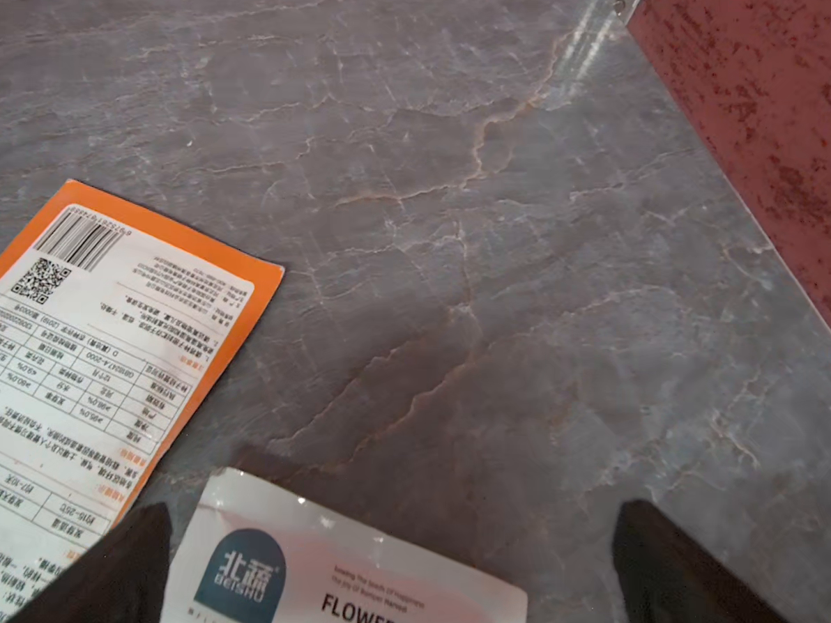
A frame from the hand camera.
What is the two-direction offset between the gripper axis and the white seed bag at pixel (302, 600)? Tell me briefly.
Go 1.1 inches left and 2.7 inches down.
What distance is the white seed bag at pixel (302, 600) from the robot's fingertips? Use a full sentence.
From the fingertips, the distance to the white seed bag at pixel (302, 600) comes to 3.1 inches.
